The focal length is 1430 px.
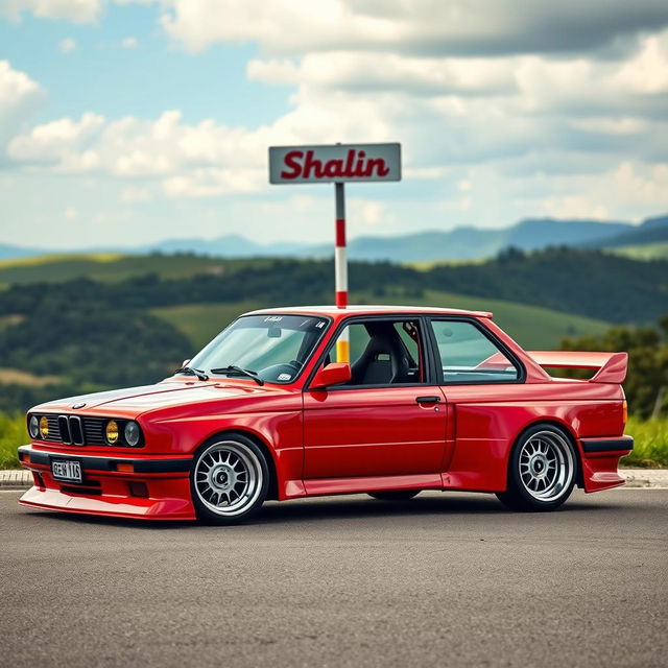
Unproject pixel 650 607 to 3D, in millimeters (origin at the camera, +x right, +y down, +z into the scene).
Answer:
(1565, 1353, 7059)

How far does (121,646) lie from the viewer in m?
6.07

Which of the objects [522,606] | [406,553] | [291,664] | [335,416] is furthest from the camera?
[335,416]

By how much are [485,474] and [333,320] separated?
5.56 feet

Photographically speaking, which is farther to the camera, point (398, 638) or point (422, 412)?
point (422, 412)

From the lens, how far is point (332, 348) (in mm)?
10844

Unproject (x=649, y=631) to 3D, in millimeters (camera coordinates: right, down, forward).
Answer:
(1424, 1344, 6445)

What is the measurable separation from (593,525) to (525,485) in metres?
0.98

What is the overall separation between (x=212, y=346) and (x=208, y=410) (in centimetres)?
166

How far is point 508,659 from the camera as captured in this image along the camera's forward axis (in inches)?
230

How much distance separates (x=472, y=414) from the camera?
11.1 metres

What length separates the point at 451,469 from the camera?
11.1m

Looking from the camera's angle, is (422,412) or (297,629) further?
(422,412)

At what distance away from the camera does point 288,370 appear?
35.1 ft

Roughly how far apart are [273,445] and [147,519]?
3.44ft

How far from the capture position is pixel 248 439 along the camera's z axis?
10172mm

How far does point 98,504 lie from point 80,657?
4329 mm

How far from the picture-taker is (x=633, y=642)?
621 centimetres

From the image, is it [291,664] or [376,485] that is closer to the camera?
[291,664]

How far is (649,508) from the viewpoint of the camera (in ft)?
37.4

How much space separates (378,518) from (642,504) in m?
2.39

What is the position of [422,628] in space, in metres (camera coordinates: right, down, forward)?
(0.40, 1.33, 6.44)

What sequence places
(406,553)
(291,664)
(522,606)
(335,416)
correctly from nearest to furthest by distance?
(291,664)
(522,606)
(406,553)
(335,416)
